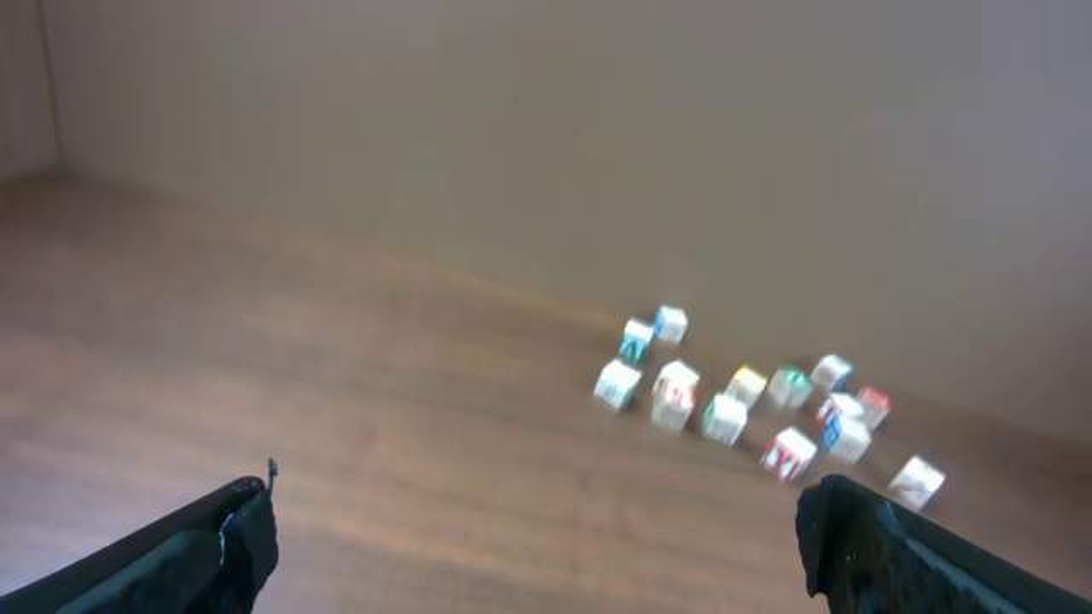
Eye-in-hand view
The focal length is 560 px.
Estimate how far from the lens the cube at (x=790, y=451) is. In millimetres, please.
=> 501 millimetres
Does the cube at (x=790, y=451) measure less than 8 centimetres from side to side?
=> yes
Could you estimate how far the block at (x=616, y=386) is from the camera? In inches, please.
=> 20.6 inches
